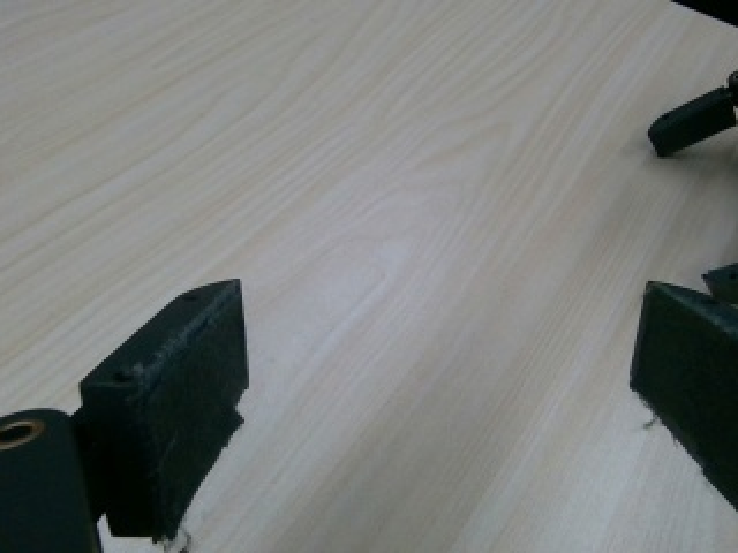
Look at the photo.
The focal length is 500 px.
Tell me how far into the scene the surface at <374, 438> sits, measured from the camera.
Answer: It's 7 inches away.
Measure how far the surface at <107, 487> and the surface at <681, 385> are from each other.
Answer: Best guess: 3 inches.
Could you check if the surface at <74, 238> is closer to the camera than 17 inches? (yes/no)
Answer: yes
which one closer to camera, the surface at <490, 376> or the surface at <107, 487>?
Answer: That's the surface at <107, 487>.
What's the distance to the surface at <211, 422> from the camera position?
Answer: The camera is 3 inches from the surface at <211, 422>.
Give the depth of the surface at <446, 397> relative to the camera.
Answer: 8 inches.
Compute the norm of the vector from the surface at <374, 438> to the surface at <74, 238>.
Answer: They're about 6 inches apart.
